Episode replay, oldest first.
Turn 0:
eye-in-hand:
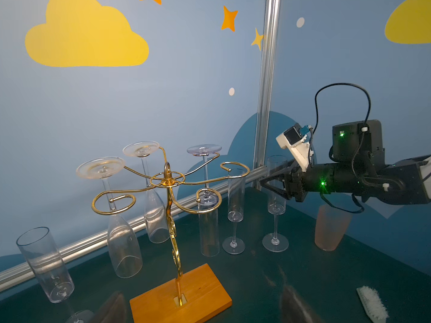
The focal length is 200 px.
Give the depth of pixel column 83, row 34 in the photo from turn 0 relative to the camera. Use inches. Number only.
16.8
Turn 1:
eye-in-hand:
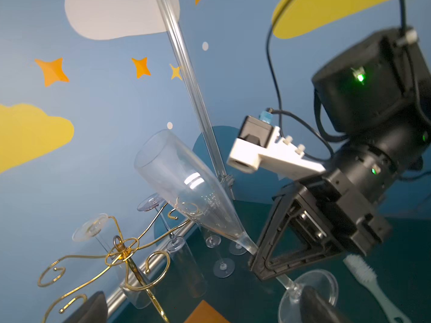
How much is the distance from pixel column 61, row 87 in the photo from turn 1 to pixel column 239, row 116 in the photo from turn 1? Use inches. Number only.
21.3
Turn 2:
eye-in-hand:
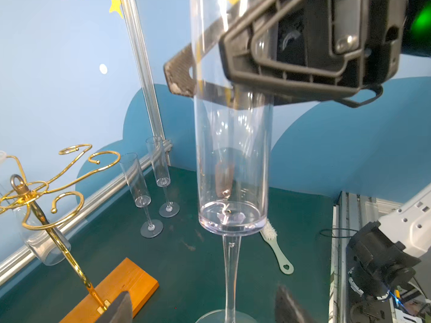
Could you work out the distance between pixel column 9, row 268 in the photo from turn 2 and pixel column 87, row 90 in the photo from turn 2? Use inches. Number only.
18.8
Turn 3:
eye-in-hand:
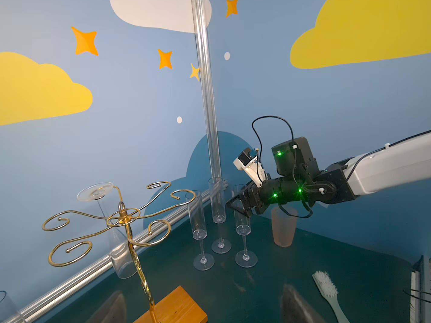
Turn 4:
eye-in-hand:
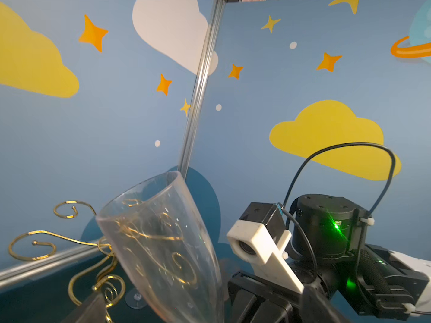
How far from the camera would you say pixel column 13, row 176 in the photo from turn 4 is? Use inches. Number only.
16.7
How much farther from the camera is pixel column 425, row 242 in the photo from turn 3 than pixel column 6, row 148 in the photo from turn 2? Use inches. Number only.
5.8
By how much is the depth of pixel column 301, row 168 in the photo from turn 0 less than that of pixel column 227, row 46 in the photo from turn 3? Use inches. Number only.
12.6
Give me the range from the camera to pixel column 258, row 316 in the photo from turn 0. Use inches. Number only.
16.9
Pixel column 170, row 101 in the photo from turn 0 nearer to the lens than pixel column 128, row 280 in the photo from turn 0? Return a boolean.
false
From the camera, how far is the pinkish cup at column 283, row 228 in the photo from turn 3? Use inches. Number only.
25.5
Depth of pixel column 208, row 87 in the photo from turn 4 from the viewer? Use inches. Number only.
32.5
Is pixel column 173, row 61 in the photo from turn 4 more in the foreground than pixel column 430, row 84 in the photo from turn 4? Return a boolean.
false
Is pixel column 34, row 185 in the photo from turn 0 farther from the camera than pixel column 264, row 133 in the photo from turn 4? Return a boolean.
false
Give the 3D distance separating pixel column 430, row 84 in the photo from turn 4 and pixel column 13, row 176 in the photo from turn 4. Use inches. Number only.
39.2
